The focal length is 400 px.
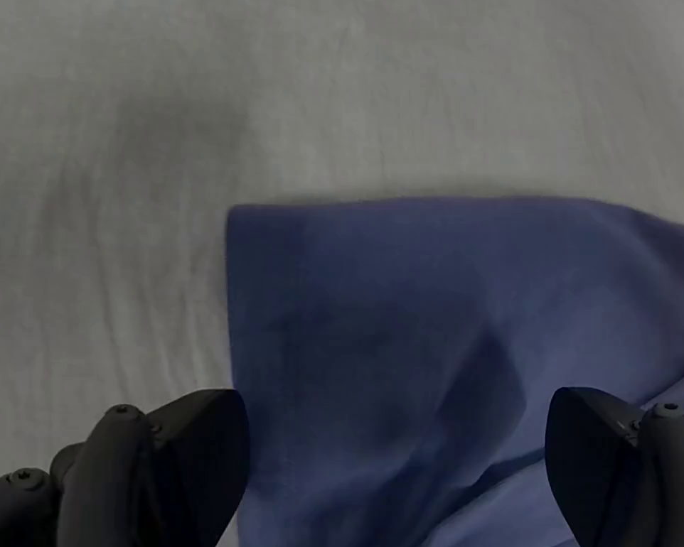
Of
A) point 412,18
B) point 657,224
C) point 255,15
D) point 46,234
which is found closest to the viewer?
point 46,234

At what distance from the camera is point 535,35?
18.6 centimetres

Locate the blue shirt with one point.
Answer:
(454, 366)

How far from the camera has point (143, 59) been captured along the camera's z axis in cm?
11.6

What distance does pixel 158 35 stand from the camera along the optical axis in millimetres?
118

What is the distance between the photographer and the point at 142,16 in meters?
0.117

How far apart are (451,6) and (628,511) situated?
21.5 centimetres

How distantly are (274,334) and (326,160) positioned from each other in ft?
0.193

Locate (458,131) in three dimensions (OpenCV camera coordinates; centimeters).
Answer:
(4.7, -5.7, 15.2)

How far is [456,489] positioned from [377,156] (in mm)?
119

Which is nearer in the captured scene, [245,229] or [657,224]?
[245,229]

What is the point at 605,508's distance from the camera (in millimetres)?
68

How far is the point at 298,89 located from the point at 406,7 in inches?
3.03

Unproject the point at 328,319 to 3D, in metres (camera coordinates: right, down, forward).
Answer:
(-0.004, 0.014, 0.122)

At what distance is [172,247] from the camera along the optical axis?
0.364 ft

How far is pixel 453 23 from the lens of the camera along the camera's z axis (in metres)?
0.165

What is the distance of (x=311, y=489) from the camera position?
0.110 meters

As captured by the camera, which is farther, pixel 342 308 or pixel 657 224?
pixel 657 224
